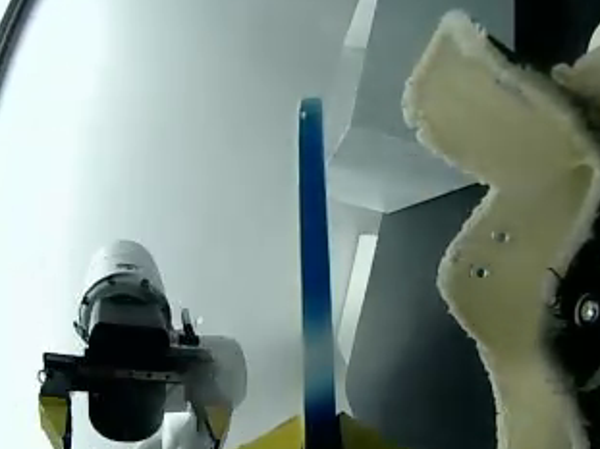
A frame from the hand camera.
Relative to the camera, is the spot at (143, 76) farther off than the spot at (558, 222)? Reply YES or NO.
YES

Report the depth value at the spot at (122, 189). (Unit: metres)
I'd estimate 1.56 metres.

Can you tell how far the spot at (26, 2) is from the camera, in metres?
Estimated at 1.56 metres.

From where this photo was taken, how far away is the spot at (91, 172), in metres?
I'd say 1.56 metres.

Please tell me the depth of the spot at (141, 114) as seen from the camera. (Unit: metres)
Around 1.57 metres.

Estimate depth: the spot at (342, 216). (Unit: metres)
It's roughly 1.61 metres from the lens.

